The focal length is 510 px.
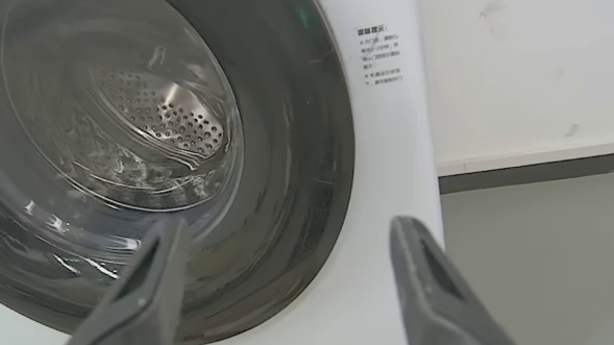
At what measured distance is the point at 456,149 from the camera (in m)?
1.083

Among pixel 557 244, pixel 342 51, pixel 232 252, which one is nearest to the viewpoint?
pixel 342 51

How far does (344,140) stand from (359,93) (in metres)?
0.046

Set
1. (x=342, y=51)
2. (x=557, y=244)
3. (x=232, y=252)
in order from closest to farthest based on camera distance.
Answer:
(x=342, y=51) → (x=232, y=252) → (x=557, y=244)

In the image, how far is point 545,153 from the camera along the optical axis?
1.053 m

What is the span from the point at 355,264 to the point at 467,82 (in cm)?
62.7

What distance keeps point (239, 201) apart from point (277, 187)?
5.1 cm

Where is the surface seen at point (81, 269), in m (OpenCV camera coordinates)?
(-0.249, 0.107, 0.547)

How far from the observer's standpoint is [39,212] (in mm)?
559

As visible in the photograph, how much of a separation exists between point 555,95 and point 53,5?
888 millimetres

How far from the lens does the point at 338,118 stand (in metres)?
0.393

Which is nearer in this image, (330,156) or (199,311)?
(330,156)

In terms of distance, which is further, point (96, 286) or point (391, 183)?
point (96, 286)

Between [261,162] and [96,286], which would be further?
[96,286]

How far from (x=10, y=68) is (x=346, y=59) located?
13.10 inches

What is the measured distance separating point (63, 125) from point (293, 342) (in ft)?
1.139

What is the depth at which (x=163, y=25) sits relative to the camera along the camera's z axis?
45.9 cm

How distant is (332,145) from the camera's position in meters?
0.406

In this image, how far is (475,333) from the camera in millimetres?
78

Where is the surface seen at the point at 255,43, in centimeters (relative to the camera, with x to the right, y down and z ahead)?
(-3.9, -9.5, 38.4)

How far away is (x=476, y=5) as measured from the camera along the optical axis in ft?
3.109

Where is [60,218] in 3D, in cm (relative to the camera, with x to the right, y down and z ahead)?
(-28.2, 5.2, 56.9)

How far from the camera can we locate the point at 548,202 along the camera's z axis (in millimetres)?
1027
